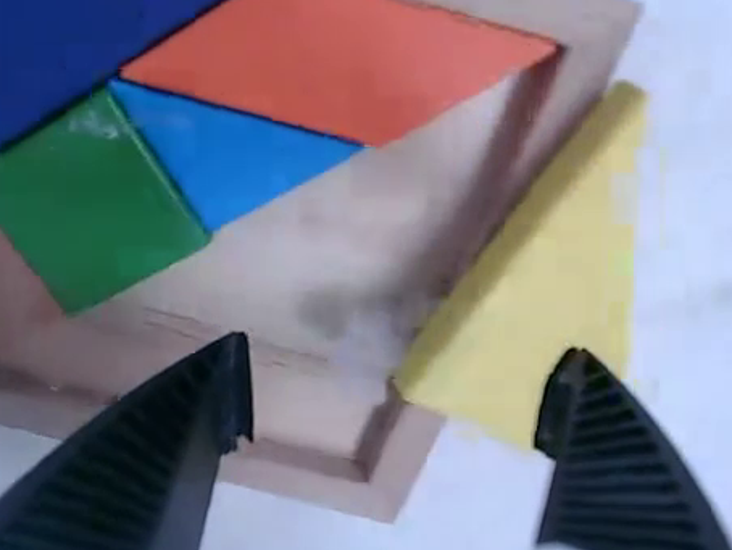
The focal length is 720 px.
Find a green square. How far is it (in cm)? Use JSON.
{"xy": [81, 197], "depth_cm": 15.7}
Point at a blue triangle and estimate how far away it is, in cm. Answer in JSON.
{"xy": [231, 160], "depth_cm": 15.3}
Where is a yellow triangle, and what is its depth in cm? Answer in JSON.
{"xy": [550, 289], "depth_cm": 16.0}
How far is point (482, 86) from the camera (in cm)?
14.4
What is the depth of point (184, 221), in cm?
15.8
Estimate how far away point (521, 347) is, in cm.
16.6
